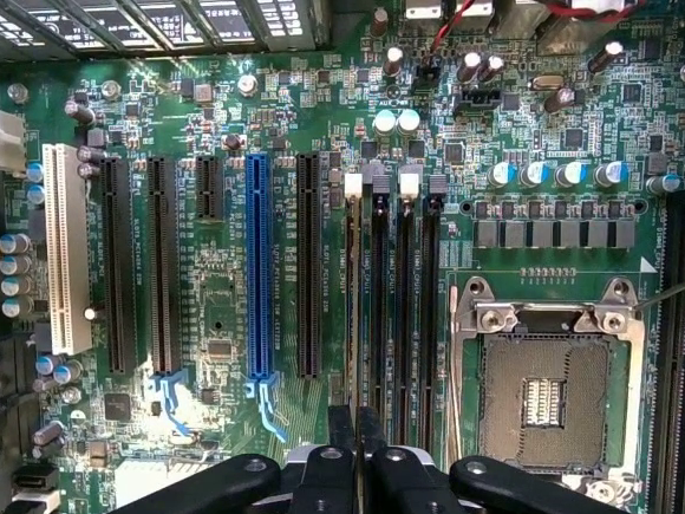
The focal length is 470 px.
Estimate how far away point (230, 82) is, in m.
0.19
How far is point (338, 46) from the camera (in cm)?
18.2
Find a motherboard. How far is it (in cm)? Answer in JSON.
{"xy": [275, 236], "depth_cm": 19.1}
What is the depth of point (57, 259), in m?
0.18
